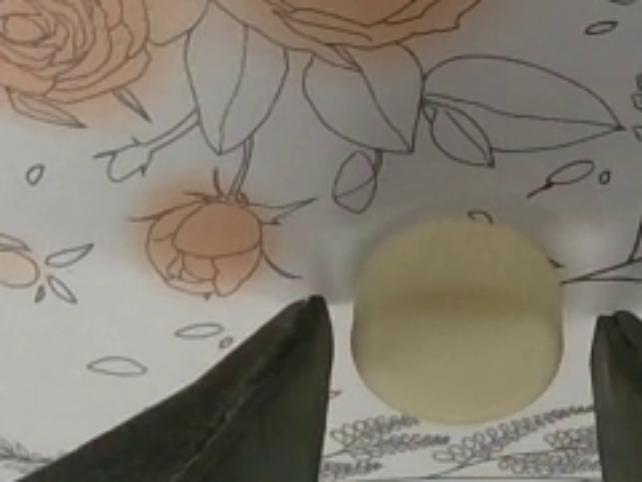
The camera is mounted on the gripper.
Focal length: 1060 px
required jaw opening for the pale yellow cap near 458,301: 2.8 centimetres
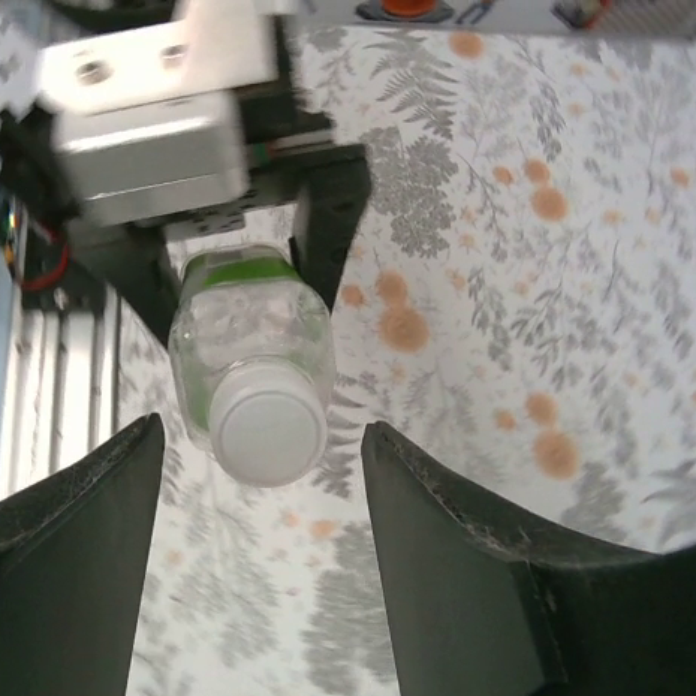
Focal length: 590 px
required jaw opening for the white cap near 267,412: 3.1 centimetres
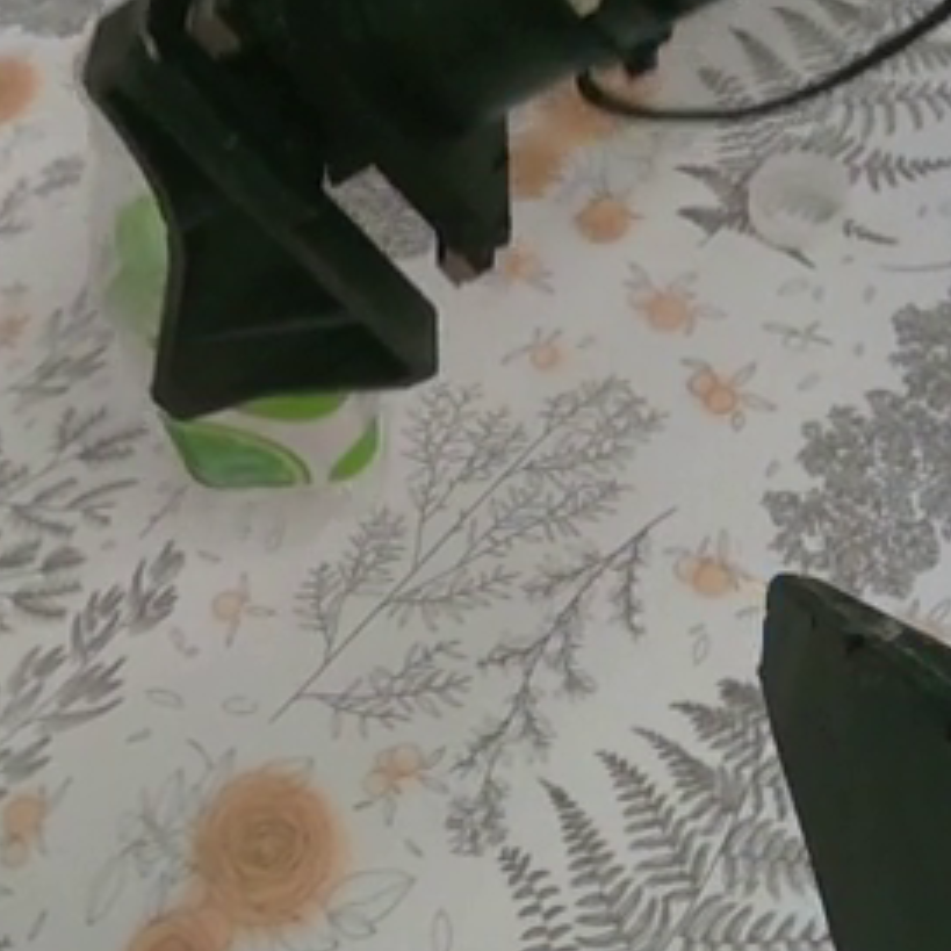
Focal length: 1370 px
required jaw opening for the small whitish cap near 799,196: 3.2 centimetres
